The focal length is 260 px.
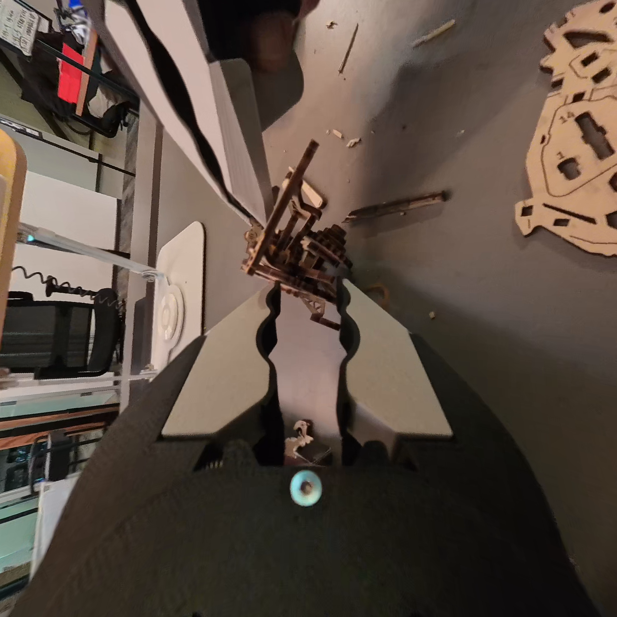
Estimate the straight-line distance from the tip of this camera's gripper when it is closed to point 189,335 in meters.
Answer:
0.21

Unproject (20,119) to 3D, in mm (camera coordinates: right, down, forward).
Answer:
(-4799, -3156, 4312)

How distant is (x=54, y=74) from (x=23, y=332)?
2.10 meters

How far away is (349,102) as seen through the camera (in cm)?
16.7

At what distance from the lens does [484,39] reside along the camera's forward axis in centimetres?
11.5

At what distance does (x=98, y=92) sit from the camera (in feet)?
7.08

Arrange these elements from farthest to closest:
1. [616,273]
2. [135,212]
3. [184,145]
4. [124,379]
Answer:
[135,212]
[124,379]
[184,145]
[616,273]

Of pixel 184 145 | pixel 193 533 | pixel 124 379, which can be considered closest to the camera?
pixel 193 533

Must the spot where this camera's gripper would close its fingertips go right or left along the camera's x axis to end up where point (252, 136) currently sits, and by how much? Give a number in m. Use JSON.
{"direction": "left", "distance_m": 0.023}

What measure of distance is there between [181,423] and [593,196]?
144 mm

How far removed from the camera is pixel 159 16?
0.282 feet

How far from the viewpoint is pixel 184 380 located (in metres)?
0.08

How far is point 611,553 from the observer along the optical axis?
0.260 feet

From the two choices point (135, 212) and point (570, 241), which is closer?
point (570, 241)

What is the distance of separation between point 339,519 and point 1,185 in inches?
13.89

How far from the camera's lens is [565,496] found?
0.09 m

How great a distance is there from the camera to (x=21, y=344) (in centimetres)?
157.3

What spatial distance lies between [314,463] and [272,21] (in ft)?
0.62

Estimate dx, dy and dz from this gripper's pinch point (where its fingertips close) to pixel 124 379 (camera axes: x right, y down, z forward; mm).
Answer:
(-214, 98, 150)

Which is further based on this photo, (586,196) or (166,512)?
(586,196)

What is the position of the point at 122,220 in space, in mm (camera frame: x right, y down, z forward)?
(-2950, -1398, 4101)

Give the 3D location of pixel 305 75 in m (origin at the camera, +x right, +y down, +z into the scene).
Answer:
(-0.002, -0.179, 0.199)

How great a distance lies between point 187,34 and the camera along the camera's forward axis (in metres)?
0.08

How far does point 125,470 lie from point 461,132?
17.1cm

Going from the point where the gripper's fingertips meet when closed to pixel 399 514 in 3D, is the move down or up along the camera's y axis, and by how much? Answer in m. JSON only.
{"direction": "down", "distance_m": 0.052}

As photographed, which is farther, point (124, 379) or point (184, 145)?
point (124, 379)

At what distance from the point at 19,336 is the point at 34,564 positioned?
1.85 metres
